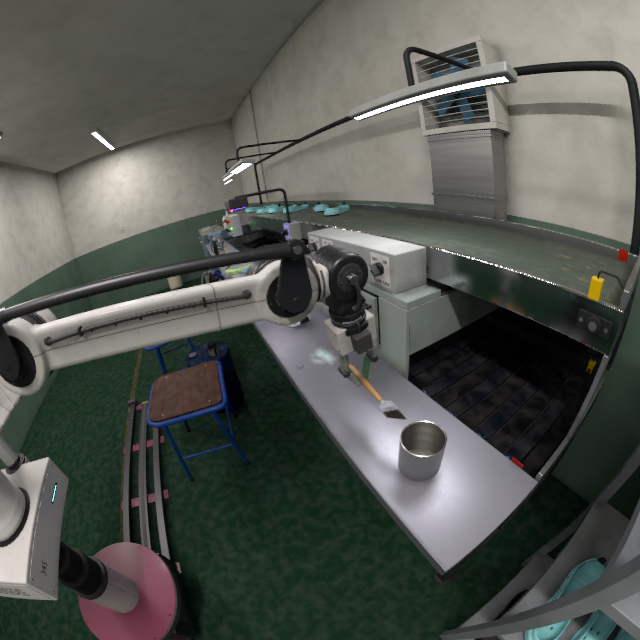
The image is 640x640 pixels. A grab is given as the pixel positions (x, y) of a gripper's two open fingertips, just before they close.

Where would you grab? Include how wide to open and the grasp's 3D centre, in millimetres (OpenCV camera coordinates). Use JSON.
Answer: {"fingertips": [[395, 455], [444, 463]], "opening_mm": 90, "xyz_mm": [173, 243, 445]}

